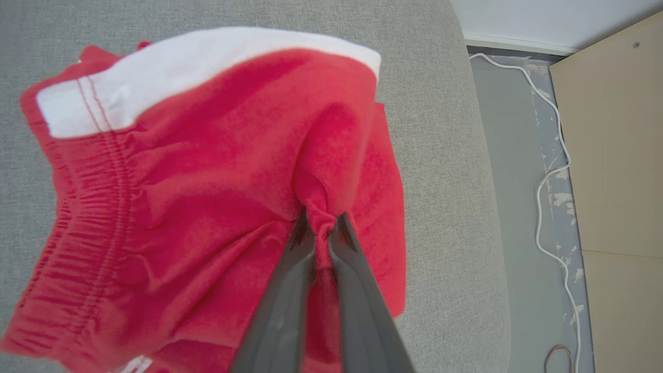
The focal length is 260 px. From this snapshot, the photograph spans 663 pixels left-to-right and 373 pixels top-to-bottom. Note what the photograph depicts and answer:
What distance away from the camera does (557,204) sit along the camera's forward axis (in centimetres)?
69.3

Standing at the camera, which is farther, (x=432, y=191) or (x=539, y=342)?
(x=539, y=342)

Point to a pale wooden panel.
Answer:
(616, 155)

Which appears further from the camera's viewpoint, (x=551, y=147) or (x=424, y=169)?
(x=551, y=147)

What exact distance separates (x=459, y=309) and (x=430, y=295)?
3.5 centimetres

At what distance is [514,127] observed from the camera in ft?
2.330

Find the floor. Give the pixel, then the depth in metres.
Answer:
(513, 155), 0.689 metres

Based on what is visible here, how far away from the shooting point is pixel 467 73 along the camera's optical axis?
275 millimetres

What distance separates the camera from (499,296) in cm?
24.9

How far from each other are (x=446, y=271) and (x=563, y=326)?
0.776m

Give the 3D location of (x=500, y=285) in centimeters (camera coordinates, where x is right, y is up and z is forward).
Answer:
(17.1, -10.0, 25.1)

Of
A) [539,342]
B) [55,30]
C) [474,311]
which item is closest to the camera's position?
[55,30]

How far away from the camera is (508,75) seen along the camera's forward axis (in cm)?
72.9

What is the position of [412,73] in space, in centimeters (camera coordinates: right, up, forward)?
(8.1, 11.0, 24.8)

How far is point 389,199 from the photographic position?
18.3cm

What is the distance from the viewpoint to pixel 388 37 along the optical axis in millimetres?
247

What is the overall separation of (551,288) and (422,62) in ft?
2.571

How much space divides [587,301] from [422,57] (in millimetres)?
899

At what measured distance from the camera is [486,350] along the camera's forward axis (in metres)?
0.234
